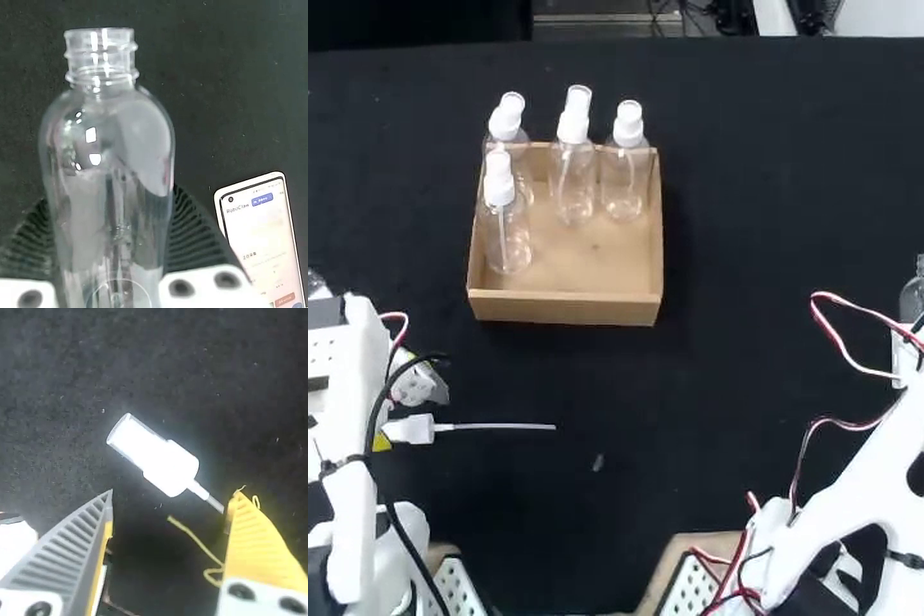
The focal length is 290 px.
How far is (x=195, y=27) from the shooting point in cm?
24.4

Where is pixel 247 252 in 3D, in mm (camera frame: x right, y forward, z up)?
(85, 275, -89)

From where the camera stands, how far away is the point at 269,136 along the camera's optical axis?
27.4cm

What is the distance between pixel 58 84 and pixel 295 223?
0.248m

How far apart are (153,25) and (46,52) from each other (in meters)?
0.087

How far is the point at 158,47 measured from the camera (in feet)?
0.771

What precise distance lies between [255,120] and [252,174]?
48mm

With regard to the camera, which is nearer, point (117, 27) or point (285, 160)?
point (117, 27)

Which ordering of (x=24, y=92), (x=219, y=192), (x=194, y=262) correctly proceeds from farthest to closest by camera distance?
(x=219, y=192), (x=24, y=92), (x=194, y=262)

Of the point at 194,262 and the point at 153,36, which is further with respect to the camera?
the point at 153,36

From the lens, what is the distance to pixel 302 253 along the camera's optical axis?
0.969 ft

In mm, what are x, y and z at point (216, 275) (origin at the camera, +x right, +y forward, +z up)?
(19, 94, -38)

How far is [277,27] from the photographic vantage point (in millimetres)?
269

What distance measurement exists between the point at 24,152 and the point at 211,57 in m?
0.170

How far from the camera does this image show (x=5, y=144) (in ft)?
0.668

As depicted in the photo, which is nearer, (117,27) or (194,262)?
(194,262)

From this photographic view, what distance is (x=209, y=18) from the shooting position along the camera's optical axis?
0.811 feet

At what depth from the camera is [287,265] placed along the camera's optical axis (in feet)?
0.951

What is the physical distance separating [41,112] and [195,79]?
0.128 metres

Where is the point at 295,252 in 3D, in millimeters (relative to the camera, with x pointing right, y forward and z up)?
(135, 291, -94)

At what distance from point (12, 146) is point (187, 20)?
0.561ft

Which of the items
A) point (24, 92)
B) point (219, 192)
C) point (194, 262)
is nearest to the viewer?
point (194, 262)

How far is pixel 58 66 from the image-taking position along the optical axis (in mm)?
212
